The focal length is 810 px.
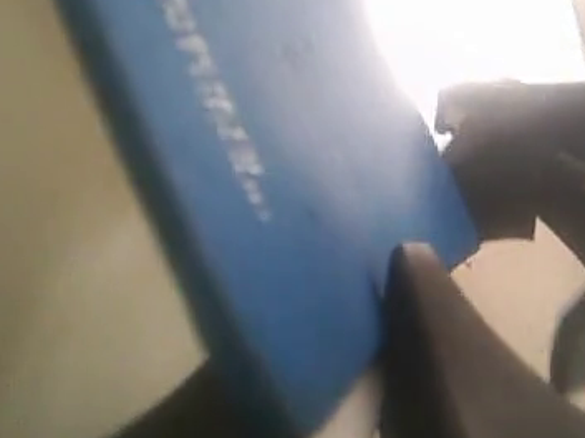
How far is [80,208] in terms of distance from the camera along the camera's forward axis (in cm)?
16.8

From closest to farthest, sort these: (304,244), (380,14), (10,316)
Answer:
(304,244), (10,316), (380,14)

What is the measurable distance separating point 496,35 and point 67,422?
17.98 inches

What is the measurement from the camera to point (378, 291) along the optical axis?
0.358 ft

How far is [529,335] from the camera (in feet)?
1.438

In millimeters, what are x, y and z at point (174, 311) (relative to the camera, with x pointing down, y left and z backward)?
(20, 26, -187)

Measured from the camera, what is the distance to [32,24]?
0.167 meters

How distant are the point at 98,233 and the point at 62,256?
0.011 meters

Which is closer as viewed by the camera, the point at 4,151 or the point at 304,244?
the point at 304,244

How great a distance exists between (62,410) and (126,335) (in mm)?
22

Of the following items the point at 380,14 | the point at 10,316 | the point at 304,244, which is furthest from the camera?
the point at 380,14

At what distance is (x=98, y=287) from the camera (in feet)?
0.552

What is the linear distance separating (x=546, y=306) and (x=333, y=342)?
0.423m

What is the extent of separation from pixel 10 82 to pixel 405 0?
264 mm

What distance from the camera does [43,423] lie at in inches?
5.92

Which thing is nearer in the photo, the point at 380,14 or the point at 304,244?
the point at 304,244

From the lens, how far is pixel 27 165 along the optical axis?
0.520 feet

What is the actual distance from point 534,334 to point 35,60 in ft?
1.152

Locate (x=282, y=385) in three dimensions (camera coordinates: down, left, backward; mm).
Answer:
(15, 1, -79)

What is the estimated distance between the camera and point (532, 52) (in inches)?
24.57

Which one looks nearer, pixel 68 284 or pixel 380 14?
pixel 68 284

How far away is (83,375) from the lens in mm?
160

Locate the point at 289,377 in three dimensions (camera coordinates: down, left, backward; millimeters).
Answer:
(15, 0, -80)
